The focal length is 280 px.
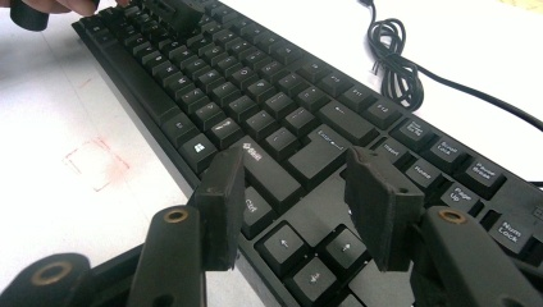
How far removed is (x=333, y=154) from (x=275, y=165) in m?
0.03

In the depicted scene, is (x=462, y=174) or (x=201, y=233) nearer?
(x=201, y=233)

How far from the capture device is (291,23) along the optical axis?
0.28 m

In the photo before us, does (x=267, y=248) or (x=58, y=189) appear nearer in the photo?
(x=267, y=248)

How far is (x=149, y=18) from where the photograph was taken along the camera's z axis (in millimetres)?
258

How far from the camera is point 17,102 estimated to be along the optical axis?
22.0 cm

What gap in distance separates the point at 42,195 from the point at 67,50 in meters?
0.17

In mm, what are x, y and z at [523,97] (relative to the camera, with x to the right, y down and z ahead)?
(188, -41, 206)

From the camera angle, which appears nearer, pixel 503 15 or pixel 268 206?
pixel 268 206

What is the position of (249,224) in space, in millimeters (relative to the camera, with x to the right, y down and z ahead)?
(-10, 33, 129)

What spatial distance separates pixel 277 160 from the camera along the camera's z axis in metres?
0.15

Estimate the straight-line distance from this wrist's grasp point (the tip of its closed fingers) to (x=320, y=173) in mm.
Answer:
36

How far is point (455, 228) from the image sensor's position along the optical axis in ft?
0.20

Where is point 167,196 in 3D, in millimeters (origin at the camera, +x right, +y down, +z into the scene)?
(-61, 26, 163)

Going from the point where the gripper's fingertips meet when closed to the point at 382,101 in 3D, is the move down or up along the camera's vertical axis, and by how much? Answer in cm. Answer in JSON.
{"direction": "up", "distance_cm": 3.8}

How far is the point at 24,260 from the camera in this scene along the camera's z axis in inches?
5.63

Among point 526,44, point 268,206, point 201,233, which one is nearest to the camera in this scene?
point 201,233

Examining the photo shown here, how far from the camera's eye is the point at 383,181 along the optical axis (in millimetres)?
77

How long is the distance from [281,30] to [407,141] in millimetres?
177

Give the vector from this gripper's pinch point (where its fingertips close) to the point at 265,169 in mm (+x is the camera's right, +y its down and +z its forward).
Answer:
(-12, 2, 34)

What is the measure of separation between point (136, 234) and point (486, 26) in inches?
13.74

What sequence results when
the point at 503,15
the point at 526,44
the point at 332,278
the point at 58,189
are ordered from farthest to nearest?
1. the point at 503,15
2. the point at 526,44
3. the point at 58,189
4. the point at 332,278

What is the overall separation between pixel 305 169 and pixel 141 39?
0.19 meters

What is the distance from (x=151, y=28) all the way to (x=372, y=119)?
204 mm

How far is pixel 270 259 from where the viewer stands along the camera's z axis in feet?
0.39

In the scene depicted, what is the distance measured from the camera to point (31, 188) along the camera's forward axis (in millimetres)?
170

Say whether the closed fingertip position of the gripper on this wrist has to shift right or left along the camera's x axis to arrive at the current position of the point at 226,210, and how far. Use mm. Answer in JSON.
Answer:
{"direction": "left", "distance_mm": 20}
